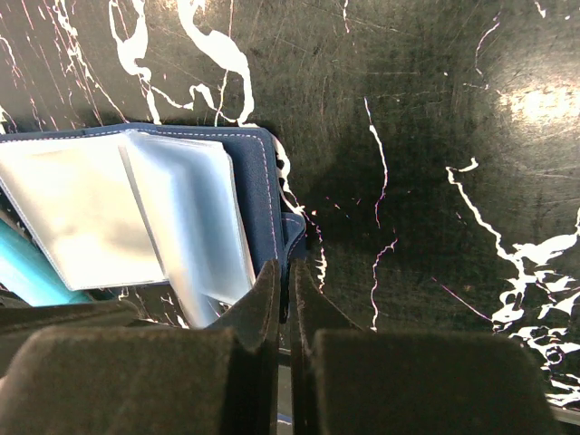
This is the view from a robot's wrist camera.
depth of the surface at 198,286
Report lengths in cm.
Depth: 20.5 cm.
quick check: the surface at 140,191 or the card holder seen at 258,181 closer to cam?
The card holder seen at 258,181.
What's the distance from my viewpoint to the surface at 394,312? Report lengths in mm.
Close to 174 mm.
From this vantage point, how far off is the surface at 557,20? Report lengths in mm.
I'd estimate 97 mm.
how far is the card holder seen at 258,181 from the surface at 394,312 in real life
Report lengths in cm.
9.1 cm or so.
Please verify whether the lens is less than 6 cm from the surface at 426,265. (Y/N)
N
